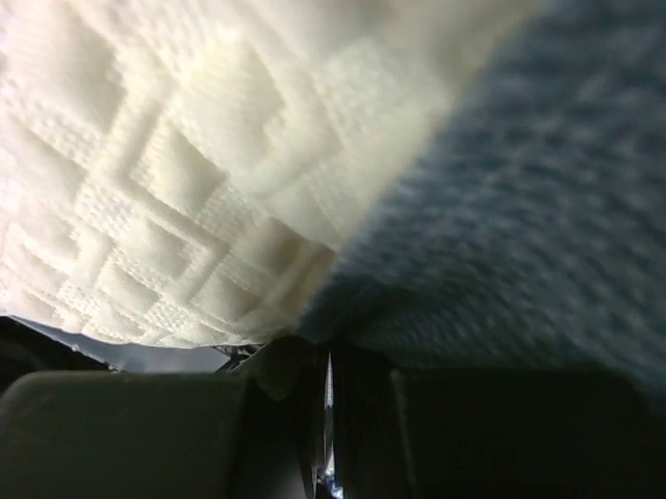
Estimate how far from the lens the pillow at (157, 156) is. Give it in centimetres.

I'd estimate 6.1 centimetres.

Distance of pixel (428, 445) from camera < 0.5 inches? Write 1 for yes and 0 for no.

0

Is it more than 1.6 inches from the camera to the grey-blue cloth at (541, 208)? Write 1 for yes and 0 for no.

1

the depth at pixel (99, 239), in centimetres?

Close to 7.2 centimetres.

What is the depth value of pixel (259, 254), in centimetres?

Maybe 7.1 centimetres.

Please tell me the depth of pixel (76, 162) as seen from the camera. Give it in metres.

Its depth is about 0.062 metres.

